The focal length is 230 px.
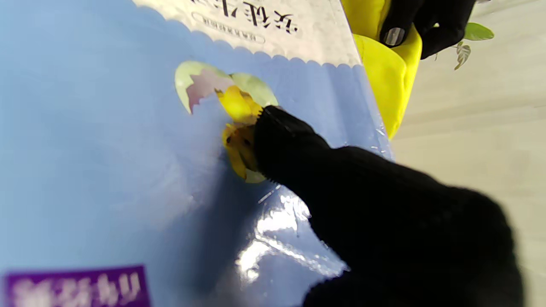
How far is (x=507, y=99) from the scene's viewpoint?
566 millimetres

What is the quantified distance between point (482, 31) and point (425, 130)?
1.354ft

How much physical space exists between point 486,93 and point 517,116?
9.6 centimetres

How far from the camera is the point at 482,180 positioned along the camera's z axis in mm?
501

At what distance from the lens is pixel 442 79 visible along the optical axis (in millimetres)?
688

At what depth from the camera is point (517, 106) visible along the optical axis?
54.8 centimetres

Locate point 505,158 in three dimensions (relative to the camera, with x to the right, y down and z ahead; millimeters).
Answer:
(529, 12, 501)

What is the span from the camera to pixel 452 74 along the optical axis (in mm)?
681

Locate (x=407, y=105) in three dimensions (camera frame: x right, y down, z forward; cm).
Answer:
(43.3, -14.1, 69.5)

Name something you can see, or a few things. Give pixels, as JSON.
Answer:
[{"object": "blue cover", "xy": [106, 170]}]

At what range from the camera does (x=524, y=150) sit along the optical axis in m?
0.490

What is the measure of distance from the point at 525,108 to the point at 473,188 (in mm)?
245

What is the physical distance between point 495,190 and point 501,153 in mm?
94

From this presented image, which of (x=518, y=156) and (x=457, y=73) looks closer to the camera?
(x=518, y=156)

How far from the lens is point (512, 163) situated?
489 millimetres

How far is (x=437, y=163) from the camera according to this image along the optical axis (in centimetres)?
56.4
